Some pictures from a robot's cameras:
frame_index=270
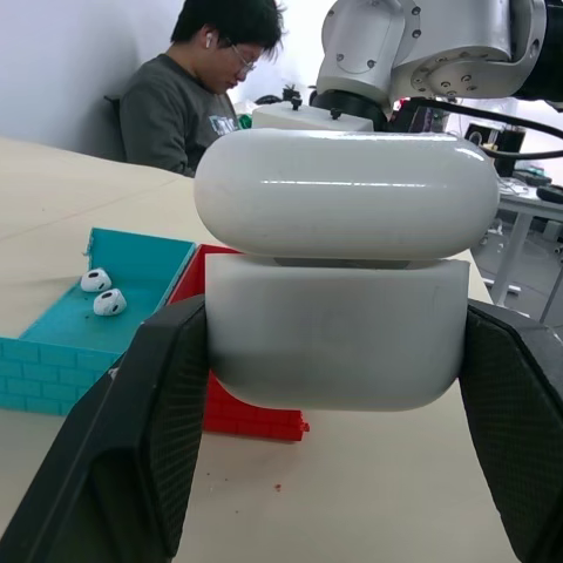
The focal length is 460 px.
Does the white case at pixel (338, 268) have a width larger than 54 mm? no
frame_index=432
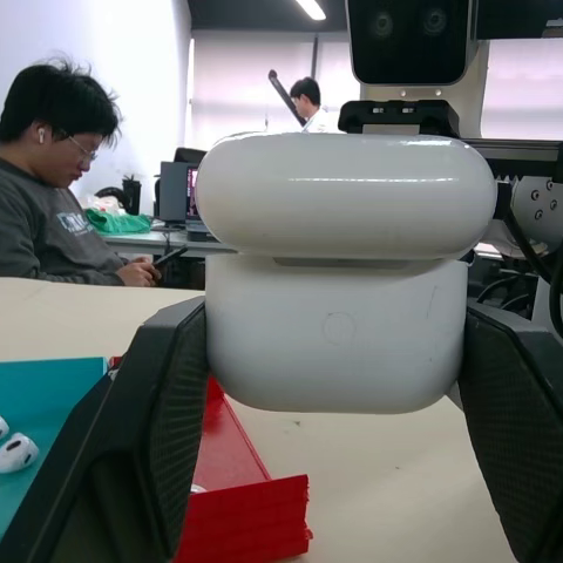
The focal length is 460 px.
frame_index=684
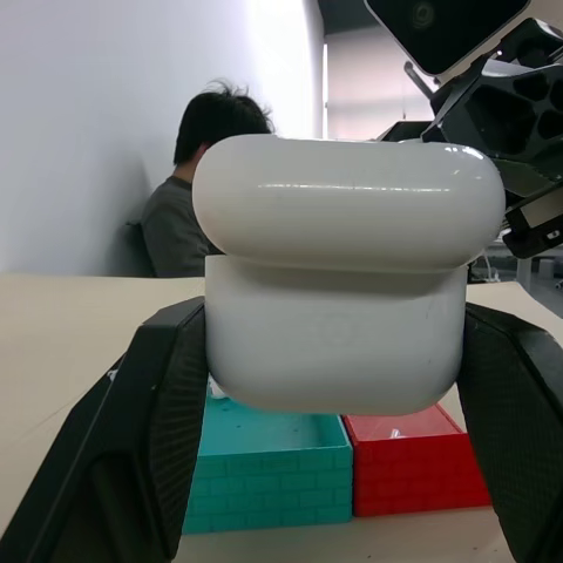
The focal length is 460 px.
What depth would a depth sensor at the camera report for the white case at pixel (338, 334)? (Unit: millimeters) The white case at pixel (338, 334) lies at roughly 84 mm from the camera.
